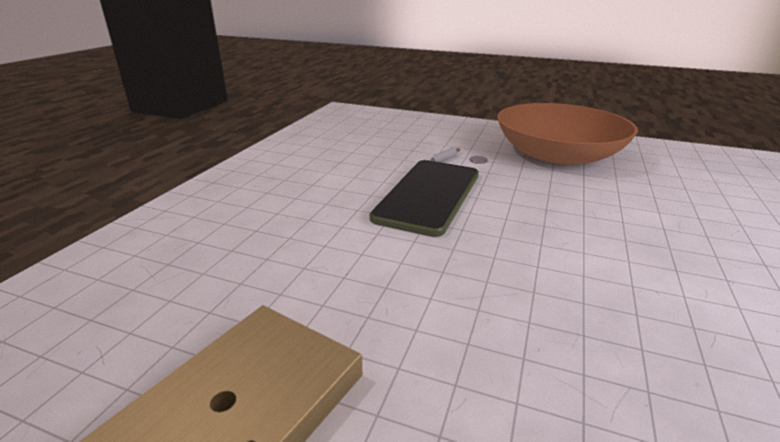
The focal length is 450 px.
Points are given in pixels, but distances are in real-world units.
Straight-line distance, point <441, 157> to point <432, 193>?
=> 9.4 cm
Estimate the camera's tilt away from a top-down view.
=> 60°
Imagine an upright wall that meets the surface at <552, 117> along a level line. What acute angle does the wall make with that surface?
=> 36°
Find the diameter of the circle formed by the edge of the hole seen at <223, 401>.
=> 1.2 cm
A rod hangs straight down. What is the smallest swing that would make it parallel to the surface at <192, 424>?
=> 90°
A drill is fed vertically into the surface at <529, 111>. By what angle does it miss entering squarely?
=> 64°
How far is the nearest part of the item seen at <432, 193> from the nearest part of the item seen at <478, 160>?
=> 2.9 cm
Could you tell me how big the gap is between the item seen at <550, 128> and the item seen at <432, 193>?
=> 5.9 cm
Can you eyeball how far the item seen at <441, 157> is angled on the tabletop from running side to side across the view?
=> 47°
